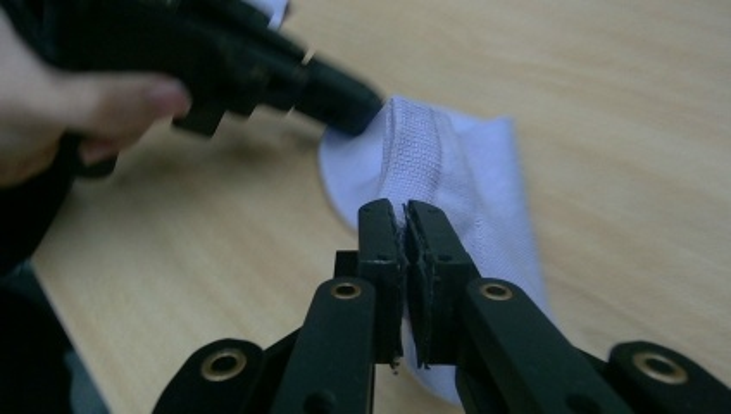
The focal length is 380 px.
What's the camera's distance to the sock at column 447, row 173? 14.0 cm, roughly.
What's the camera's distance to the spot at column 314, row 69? 16.4 cm, roughly.
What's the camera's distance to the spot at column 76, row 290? 16.5 cm, roughly.
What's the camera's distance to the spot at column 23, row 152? 14.3 cm, roughly.
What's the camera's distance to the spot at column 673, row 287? 13.1 cm, roughly.
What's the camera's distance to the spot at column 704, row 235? 13.9 cm, roughly.
